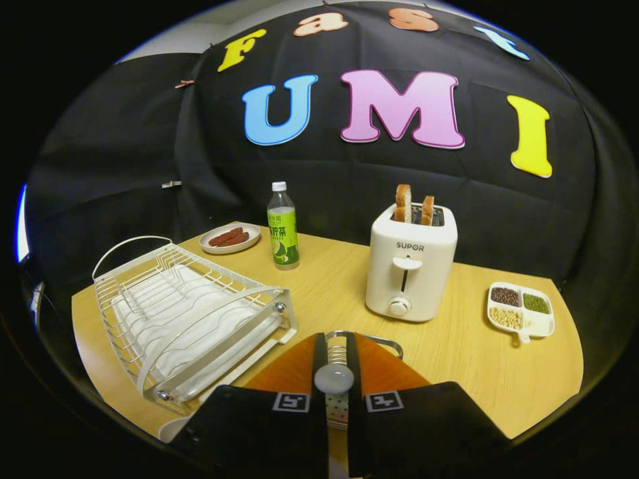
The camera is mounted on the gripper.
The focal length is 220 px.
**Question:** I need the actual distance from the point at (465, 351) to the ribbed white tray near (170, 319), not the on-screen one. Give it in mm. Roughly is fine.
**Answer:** 490 millimeters

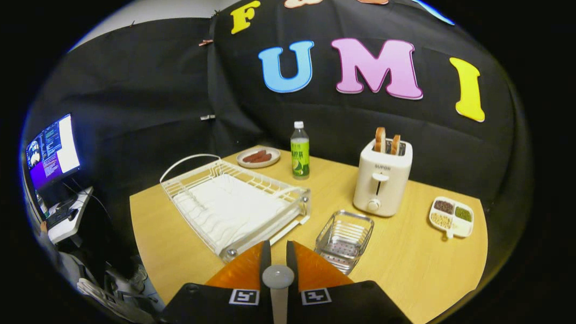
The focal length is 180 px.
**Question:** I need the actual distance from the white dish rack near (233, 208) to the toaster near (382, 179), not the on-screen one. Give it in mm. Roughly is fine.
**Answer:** 379 millimeters

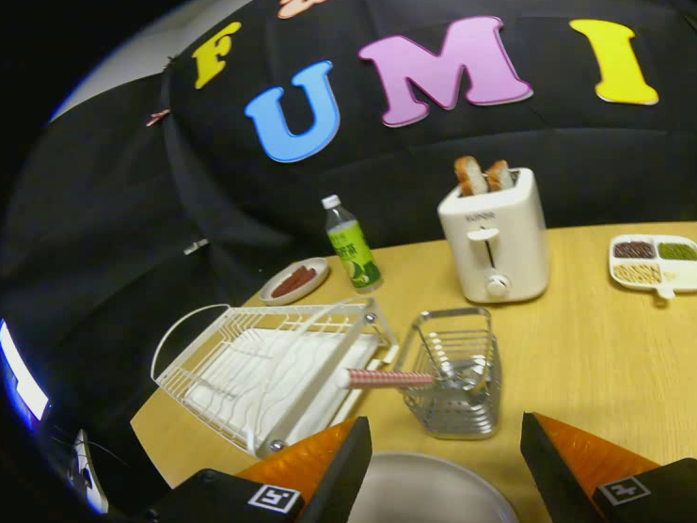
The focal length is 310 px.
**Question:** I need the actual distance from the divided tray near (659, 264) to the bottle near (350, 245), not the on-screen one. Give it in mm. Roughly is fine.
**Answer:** 509 millimeters

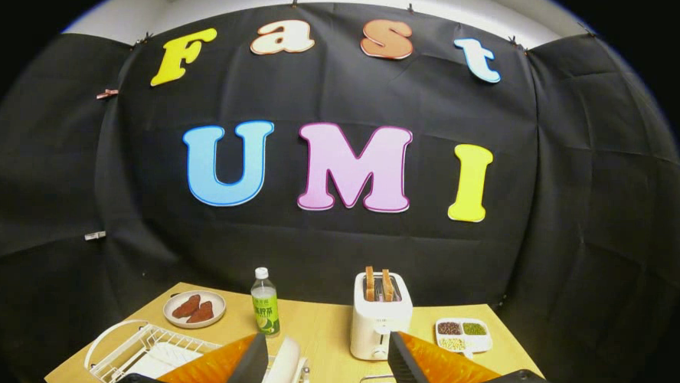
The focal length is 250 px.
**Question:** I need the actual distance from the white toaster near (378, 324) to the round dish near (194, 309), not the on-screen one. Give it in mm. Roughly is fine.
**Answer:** 541 millimeters

